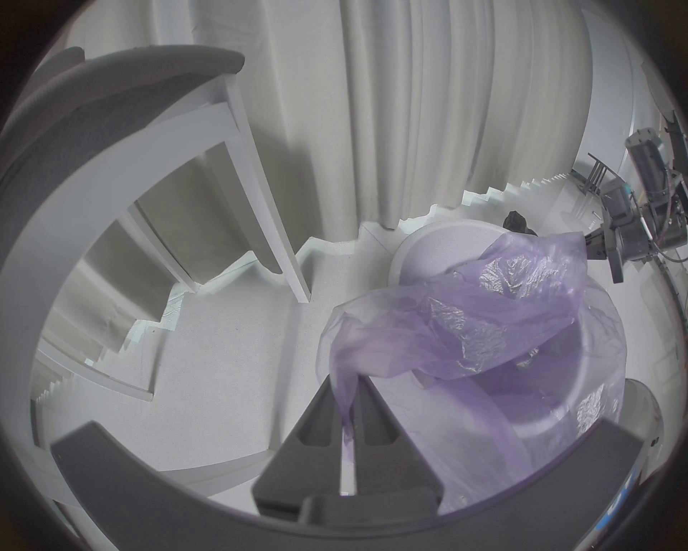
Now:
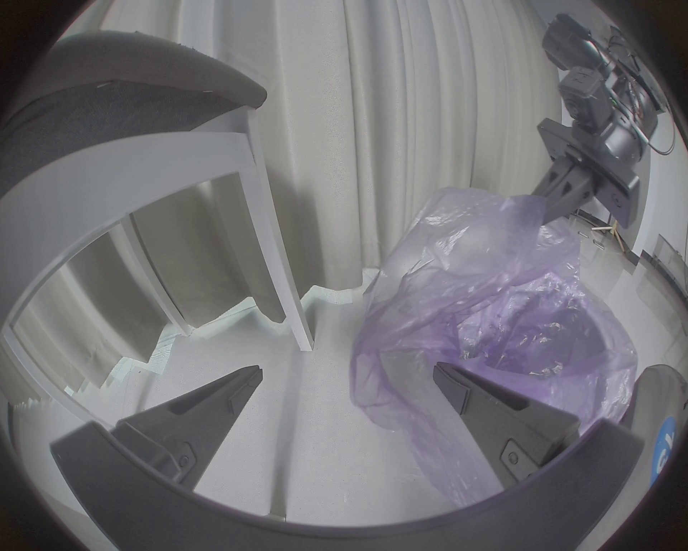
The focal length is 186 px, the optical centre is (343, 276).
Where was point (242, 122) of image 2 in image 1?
[221, 91]
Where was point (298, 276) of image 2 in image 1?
[293, 233]
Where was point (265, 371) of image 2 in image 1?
[266, 322]
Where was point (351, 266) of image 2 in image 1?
[347, 221]
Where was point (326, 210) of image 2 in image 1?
[321, 165]
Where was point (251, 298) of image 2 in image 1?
[251, 252]
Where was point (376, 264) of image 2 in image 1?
[375, 218]
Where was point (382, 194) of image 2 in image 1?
[381, 147]
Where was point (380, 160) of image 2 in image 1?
[380, 112]
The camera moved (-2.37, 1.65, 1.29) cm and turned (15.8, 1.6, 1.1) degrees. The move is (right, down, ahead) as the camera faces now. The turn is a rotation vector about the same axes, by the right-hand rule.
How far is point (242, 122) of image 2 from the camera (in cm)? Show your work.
In image 1: (221, 91)
Lens distortion: too large to triangulate
Depth by eye: about 14.8 cm
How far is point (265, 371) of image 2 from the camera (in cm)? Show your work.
In image 1: (266, 322)
Lens distortion: too large to triangulate
Depth by eye: about 35.8 cm
